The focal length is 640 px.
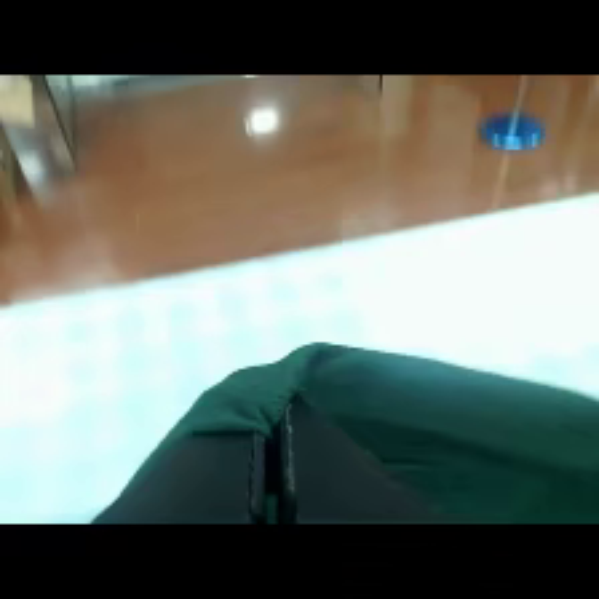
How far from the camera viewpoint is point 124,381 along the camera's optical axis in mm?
869

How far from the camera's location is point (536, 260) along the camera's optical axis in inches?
38.16

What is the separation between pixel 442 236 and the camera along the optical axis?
1021 mm

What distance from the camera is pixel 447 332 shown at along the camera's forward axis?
0.886 meters

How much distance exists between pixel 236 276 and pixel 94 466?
1.176 ft

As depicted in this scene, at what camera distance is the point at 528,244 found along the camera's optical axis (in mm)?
994

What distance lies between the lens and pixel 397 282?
0.960 meters

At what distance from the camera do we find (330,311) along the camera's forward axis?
92.9 cm

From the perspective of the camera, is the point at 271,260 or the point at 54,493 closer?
the point at 54,493

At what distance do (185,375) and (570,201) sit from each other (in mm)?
688

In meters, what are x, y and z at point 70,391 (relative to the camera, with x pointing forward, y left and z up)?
(0.863, 0.280, -0.110)

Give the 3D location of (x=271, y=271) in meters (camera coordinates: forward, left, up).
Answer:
(0.995, 0.012, 0.060)

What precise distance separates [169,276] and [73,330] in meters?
0.166

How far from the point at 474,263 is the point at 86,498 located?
2.092 ft

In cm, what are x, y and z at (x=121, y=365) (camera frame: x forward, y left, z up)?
(88.9, 21.8, -7.6)

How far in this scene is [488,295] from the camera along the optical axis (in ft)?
3.044

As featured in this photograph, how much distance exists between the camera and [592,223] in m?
1.017

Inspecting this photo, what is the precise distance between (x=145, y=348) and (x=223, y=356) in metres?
0.113

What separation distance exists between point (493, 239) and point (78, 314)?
2.127 ft
